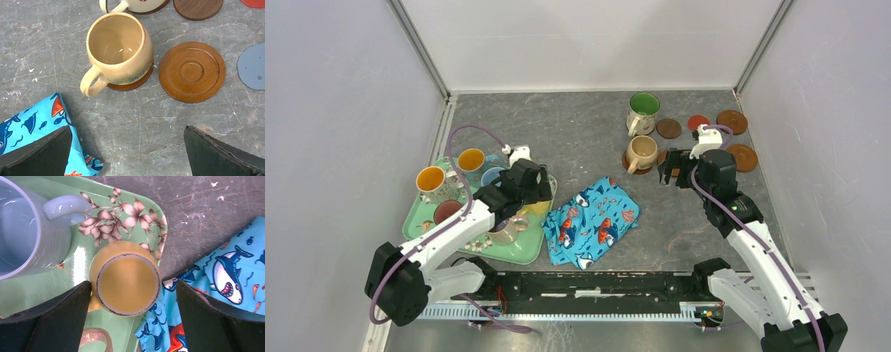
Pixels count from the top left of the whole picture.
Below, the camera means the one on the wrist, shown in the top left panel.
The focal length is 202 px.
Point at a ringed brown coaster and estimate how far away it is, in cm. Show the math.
Position in the image: (192, 71)
Edges: (159, 72), (225, 72)
Size in the image = 225 - 159 = 66 px
Real size: about 10.8 cm
Distance from the camera = focal length * real size / size in the image = 202 * 10.8 / 66 = 33.1 cm
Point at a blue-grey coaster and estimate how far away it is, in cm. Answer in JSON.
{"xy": [264, 66], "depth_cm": 32.8}
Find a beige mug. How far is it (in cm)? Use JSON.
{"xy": [119, 48], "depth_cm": 35.4}
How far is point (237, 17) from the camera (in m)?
0.357
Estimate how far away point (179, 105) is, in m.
0.341
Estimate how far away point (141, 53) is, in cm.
27.3
